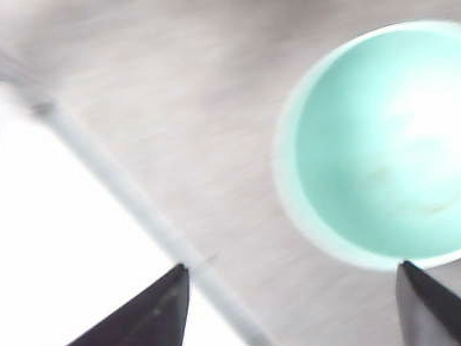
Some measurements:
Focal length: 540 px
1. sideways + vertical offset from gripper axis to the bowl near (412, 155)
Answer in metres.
The alignment correction needed for the bowl near (412, 155) in the gripper's own frame is 0.07 m right and 0.04 m down.
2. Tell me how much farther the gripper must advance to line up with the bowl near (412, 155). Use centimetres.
The forward distance from the fingertips along the gripper's axis to the bowl near (412, 155) is 17 cm.
